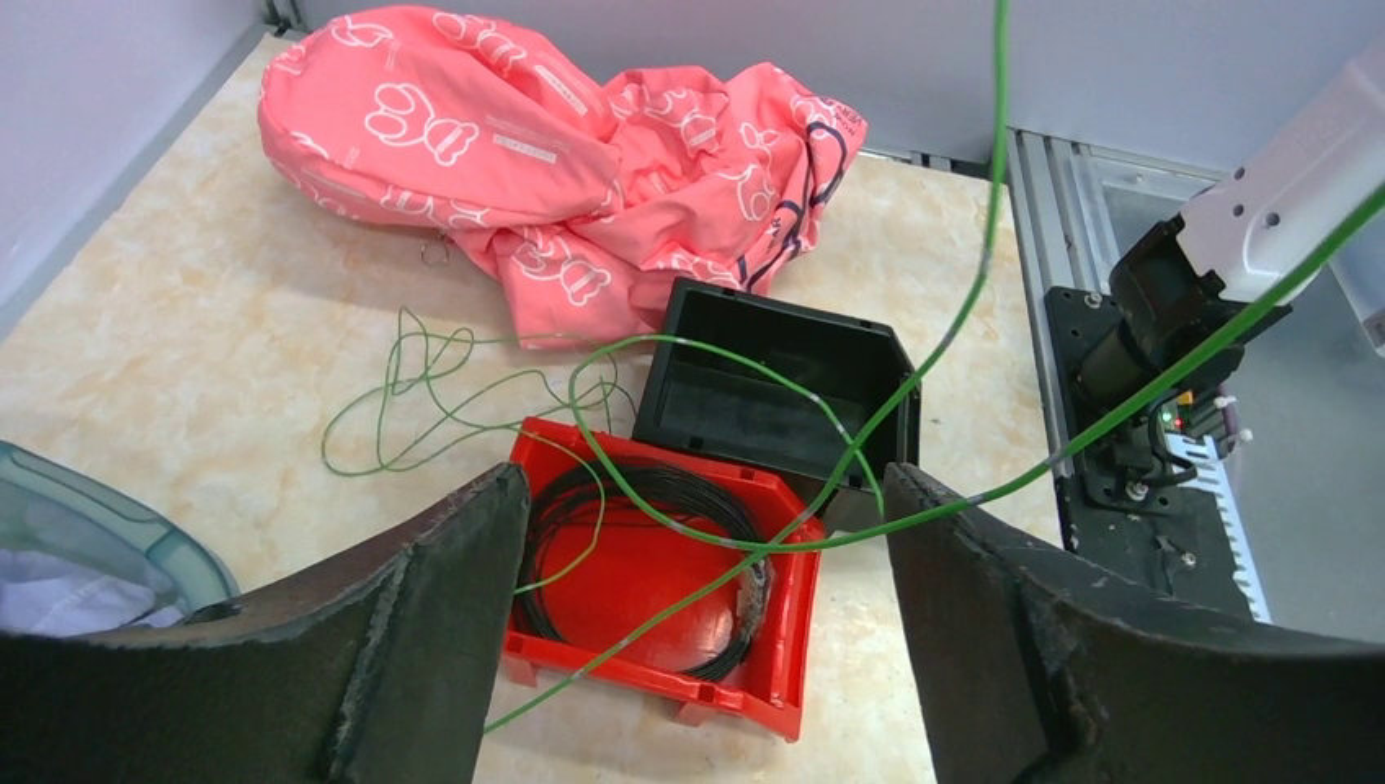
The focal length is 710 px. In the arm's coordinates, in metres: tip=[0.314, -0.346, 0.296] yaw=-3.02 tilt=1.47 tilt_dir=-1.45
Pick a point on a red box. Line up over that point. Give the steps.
Red box: pixel (647, 567)
Spot straight below the gripper: (677, 688)
Error right in the picture ≈ -0.017 m
Error up in the picture ≈ 0.081 m
Picture right, in the arm's axes = (cos(yaw), sin(yaw)) = (cos(-3.02), sin(-3.02)) = (-0.993, -0.121)
Picture up, in the arm's axes = (-sin(yaw), cos(yaw)) = (0.121, -0.993)
Move = error right × picture right + error up × picture up = -0.017 × (-0.993, -0.121) + 0.081 × (0.121, -0.993) = (0.027, -0.078) m
Goal = tip + move = (0.314, -0.346) + (0.027, -0.078) = (0.341, -0.424) m
Length of the move = √(0.027² + (-0.078)²) = 0.083 m
Lined up before moving (within 0.02 m)? 0.083 ≥ 0.02, so no
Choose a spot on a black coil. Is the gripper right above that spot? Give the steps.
Black coil: pixel (680, 494)
Spot straight below the gripper: (677, 688)
Error right in the picture ≈ 0.000 m
Error up in the picture ≈ 0.105 m
Picture right, in the arm's axes = (cos(yaw), sin(yaw)) = (cos(-3.02), sin(-3.02)) = (-0.993, -0.121)
Picture up, in the arm's axes = (-sin(yaw), cos(yaw)) = (0.121, -0.993)
Move = error right × picture right + error up × picture up = 0.000 × (-0.993, -0.121) + 0.105 × (0.121, -0.993) = (0.013, -0.104) m
Goal = tip + move = (0.314, -0.346) + (0.013, -0.104) = (0.327, -0.450) m
Length of the move = √(0.013² + (-0.104)²) = 0.105 m
Lined up (within 0.02 m)? 0.105 ≥ 0.02, so no
